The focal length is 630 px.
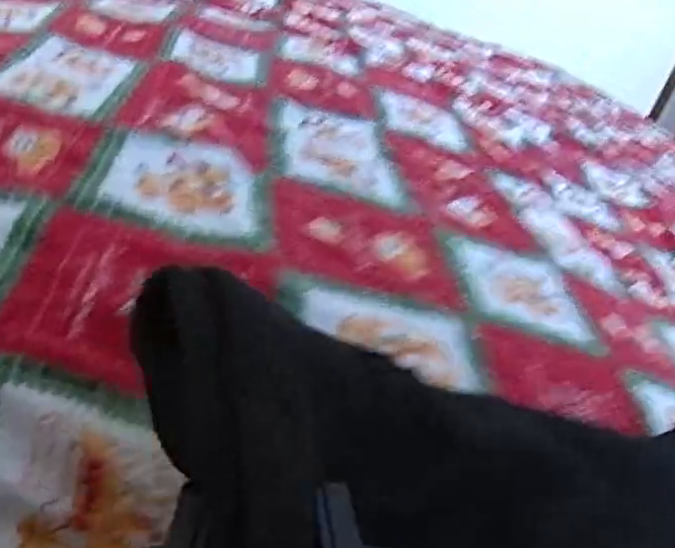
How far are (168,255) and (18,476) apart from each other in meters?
0.119

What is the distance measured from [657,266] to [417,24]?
886mm

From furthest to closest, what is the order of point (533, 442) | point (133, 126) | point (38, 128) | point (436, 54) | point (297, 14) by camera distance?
point (436, 54) → point (297, 14) → point (133, 126) → point (38, 128) → point (533, 442)

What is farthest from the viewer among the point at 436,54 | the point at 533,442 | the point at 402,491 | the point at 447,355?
the point at 436,54

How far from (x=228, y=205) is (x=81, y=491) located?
0.570ft

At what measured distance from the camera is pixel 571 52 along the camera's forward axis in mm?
2369

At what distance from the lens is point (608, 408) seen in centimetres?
28.1

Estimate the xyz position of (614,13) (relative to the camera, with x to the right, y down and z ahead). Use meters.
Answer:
(1.184, -1.113, 2.272)

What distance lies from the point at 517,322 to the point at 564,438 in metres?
0.117

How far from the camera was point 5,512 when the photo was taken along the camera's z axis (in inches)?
5.33

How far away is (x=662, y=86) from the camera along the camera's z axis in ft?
8.044

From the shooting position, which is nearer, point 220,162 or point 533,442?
point 533,442

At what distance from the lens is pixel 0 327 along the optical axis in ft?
0.587

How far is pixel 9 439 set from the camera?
0.496 feet

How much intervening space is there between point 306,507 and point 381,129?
426 mm

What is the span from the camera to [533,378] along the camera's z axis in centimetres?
27.5

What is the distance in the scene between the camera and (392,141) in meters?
0.482

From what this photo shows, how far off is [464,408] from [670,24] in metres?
2.799

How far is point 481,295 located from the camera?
0.320m

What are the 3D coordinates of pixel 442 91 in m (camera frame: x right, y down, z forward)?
(0.123, -0.210, 0.685)

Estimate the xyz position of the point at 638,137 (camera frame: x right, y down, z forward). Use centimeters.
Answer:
(65.4, -30.7, 121.3)

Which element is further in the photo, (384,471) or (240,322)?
(384,471)

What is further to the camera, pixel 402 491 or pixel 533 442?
pixel 533 442
